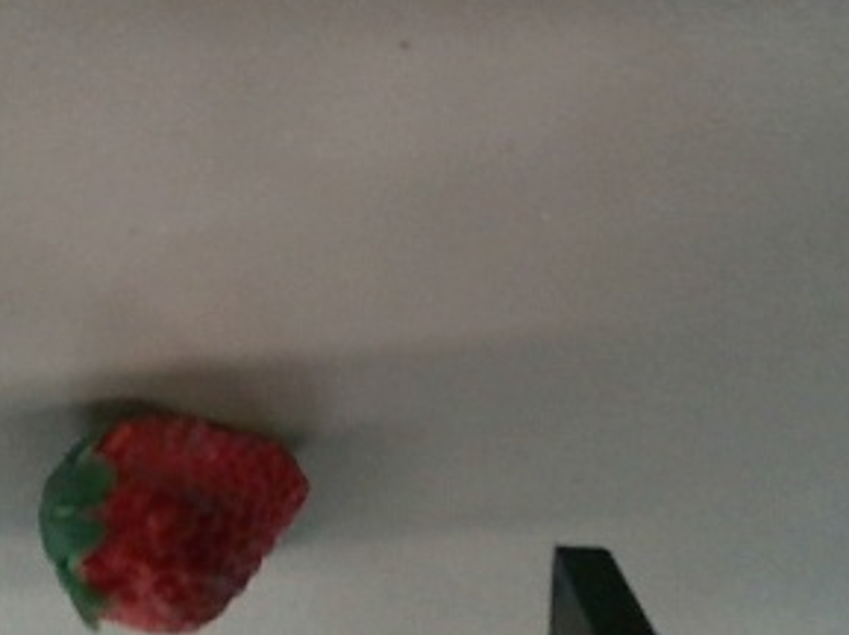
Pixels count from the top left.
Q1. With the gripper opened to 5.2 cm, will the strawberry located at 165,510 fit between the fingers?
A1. yes

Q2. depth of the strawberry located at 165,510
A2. 163 mm

